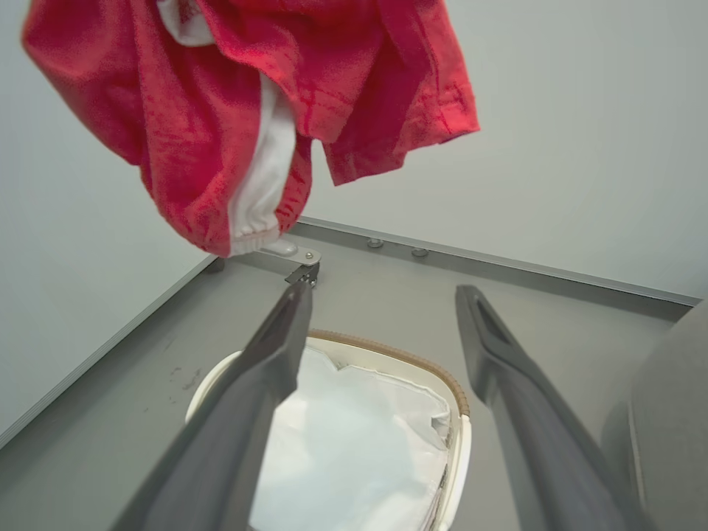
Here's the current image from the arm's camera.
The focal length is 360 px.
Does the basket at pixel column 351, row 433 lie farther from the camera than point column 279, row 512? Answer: Yes
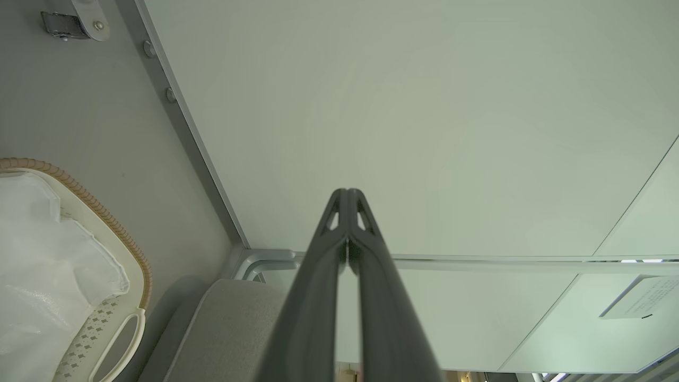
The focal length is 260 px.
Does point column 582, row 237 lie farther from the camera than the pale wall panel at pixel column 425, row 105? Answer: Yes
